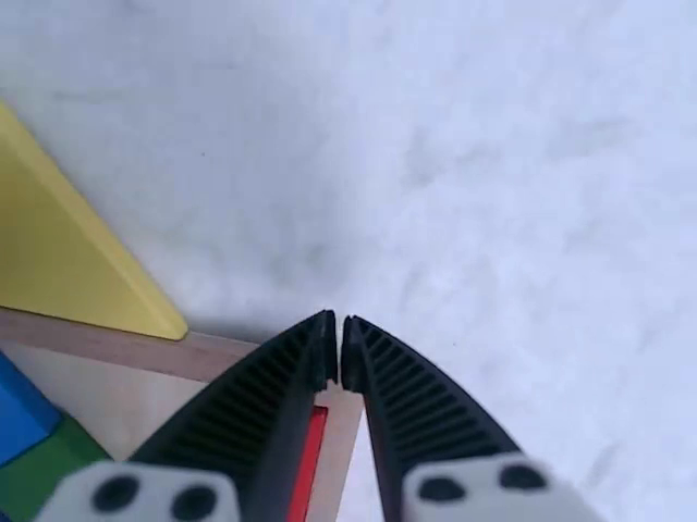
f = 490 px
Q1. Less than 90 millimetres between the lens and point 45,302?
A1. no

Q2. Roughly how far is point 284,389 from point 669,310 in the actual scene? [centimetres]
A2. The distance is about 11.7 centimetres.

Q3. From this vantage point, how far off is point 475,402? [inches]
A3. Close to 3.7 inches.

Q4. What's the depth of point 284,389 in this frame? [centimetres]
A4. The camera is 10.1 centimetres from point 284,389.

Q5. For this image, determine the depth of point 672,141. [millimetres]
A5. Its depth is about 132 millimetres.

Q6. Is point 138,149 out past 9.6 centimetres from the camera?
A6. yes

